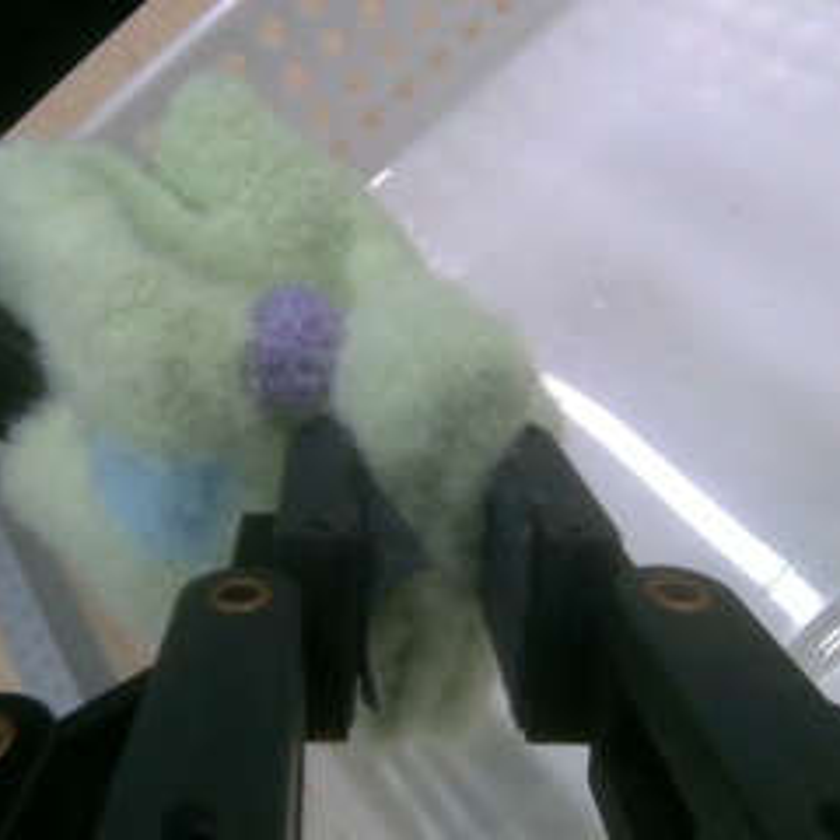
Side to side, the width of the small purple pompom is about 1.0 centimeters.
At its longest, the small purple pompom measures roughly 1.5 centimeters.
